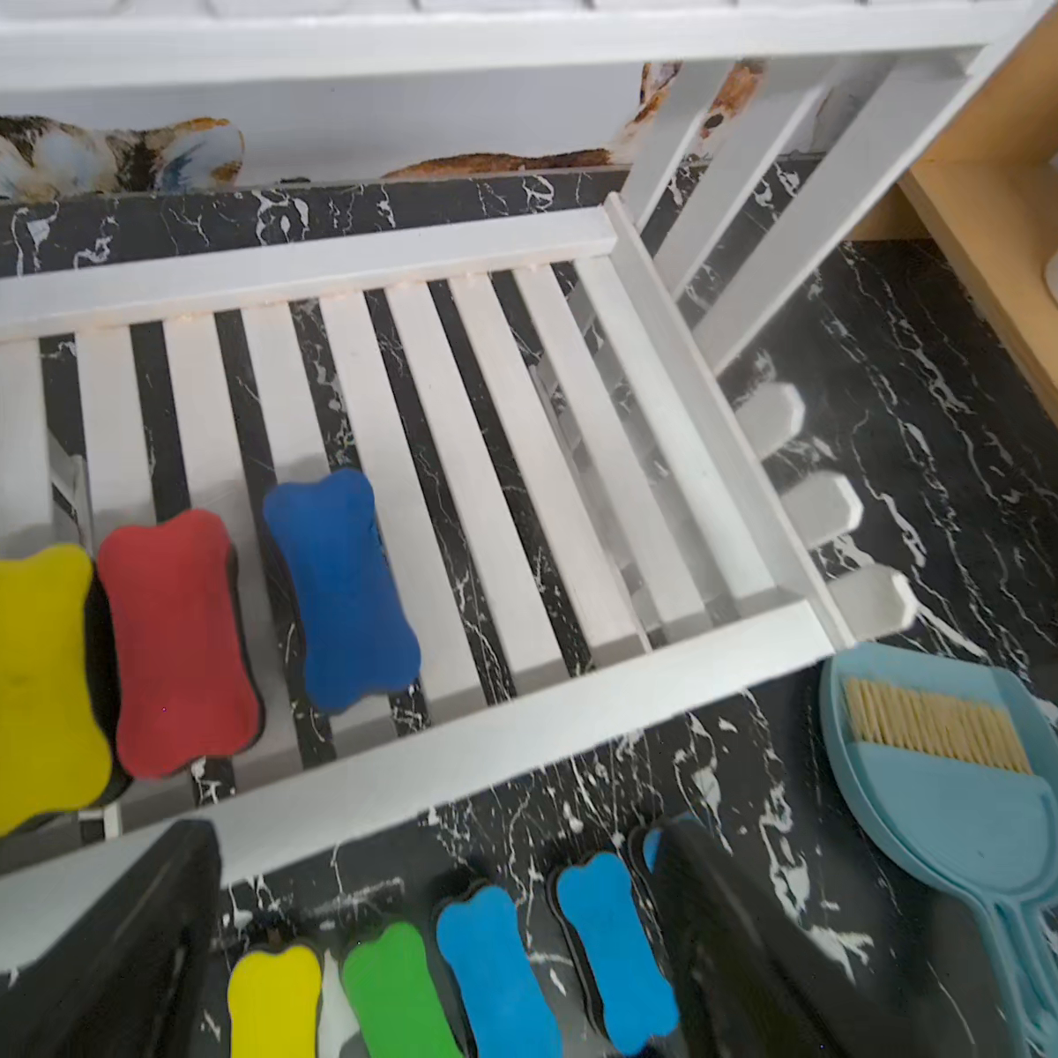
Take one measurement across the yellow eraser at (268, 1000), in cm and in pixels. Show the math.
Physical size: about 3.8 cm
Endpoints: (227, 1000), (318, 1000)
Size in the image = 318 - 227 = 91 px
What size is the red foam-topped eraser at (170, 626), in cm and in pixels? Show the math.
Physical size: about 6.6 cm
Endpoints: (152, 527), (195, 759)
Size in the image = sqrt((195 - 152)^2 + (759 - 527)^2) = 236 px
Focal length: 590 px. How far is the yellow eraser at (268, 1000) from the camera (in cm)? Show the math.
Distance from the camera = focal length * physical size / size in the image = 590 * 3.8 / 91 = 24.6 cm
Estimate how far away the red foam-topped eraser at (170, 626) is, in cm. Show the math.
Distance from the camera = focal length * physical size / size in the image = 590 * 6.6 / 236 = 16.5 cm
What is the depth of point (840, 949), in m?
0.309
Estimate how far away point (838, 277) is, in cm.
51.1
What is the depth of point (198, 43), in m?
0.087
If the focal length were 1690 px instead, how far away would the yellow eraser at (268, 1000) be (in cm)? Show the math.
Distance from the camera = focal length * physical size / size in the image = 1690 * 3.8 / 91 = 70.6 cm
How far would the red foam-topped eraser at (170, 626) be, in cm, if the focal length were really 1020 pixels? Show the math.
Distance from the camera = focal length * physical size / size in the image = 1020 * 6.6 / 236 = 28.5 cm
